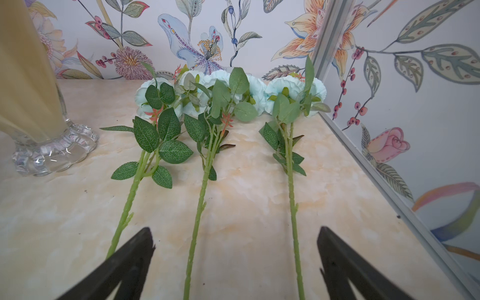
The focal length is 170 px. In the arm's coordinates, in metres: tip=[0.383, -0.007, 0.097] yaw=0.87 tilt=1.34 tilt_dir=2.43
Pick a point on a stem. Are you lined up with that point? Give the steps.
Stem: at (139, 175)
Spot straight below the gripper: (230, 283)
Offset right in the image ≈ -0.103 m
Offset up in the image ≈ 0.078 m
Image right, in the arm's axes = (cos(yaw), sin(yaw)) = (cos(0.87), sin(0.87)) = (0.645, 0.764)
Image up, in the arm's axes = (-sin(yaw), cos(yaw)) = (-0.764, 0.645)
Move = offset right × image right + offset up × image up = -0.103 × (0.645, 0.764) + 0.078 × (-0.764, 0.645) = (-0.126, -0.028) m
New position = tip + move = (0.383, -0.007) + (-0.126, -0.028) = (0.257, -0.035) m
Length of the move = √((-0.126)² + (-0.028)²) = 0.129 m
Lined up (within 0.02 m)? 0.129 ≥ 0.02, so no
